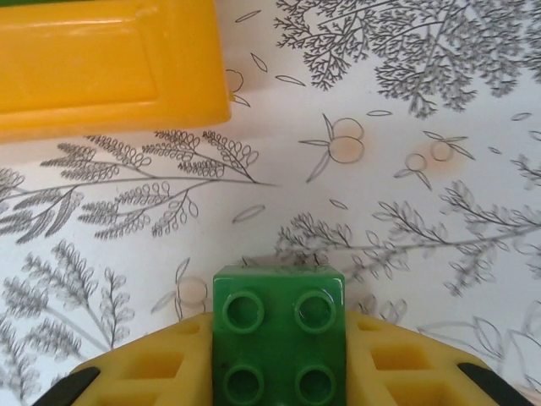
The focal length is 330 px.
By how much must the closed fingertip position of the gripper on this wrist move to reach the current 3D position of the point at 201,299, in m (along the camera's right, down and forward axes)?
(-0.023, -0.006, 0.009)

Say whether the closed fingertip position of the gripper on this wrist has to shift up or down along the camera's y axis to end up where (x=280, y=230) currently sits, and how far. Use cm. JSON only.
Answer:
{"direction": "up", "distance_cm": 2.7}

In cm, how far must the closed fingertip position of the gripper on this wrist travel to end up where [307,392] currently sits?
2.2

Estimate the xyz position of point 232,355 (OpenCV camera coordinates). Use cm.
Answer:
(-0.8, 3.1, 6.7)

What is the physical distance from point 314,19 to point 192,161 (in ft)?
0.205

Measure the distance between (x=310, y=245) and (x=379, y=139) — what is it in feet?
0.132

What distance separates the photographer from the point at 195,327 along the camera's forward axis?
0.266 feet

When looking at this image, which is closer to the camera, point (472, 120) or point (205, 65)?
point (205, 65)

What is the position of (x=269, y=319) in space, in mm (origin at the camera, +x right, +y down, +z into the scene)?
(-1, 26, 75)

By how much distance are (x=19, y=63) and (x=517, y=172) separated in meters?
0.137

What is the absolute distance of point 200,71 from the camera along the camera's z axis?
6.8cm

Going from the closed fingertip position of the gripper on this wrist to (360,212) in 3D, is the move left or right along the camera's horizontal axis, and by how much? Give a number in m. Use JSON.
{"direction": "right", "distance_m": 0.026}

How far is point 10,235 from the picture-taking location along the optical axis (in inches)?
4.14

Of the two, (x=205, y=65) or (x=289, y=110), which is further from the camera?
(x=289, y=110)

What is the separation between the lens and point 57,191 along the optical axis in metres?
0.106

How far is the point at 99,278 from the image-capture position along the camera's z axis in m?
0.103

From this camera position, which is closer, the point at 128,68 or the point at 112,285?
the point at 128,68

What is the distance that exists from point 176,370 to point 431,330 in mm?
76

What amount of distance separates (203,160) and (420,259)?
0.075 metres

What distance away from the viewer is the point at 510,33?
0.354ft

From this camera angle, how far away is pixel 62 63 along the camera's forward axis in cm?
6.8

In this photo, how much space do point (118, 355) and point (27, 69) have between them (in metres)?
0.063

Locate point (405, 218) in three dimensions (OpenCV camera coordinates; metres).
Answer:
(0.042, 0.005, 0.103)

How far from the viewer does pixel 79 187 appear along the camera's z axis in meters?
0.106

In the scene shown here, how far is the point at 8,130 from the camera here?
0.077m
